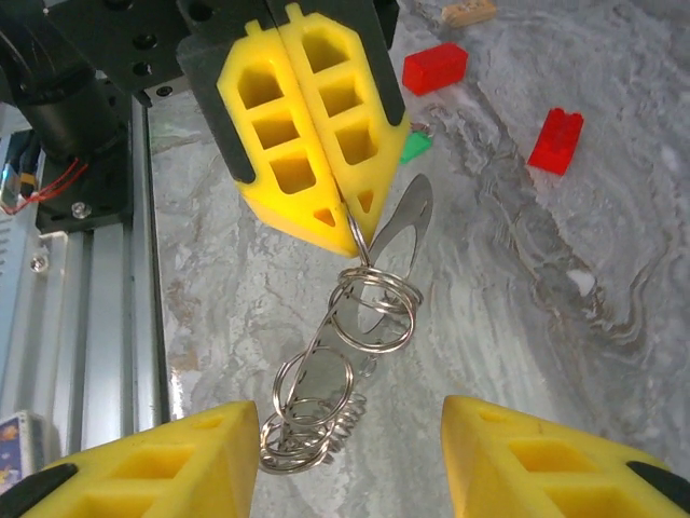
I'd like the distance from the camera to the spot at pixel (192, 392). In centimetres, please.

25.6 centimetres

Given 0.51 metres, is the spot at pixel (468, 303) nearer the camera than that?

yes

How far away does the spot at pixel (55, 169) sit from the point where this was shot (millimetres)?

352 millimetres

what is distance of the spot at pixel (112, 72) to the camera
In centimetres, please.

12.2 centimetres

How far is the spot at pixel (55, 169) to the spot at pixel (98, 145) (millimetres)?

42 millimetres

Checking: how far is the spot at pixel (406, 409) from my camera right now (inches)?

9.9 inches

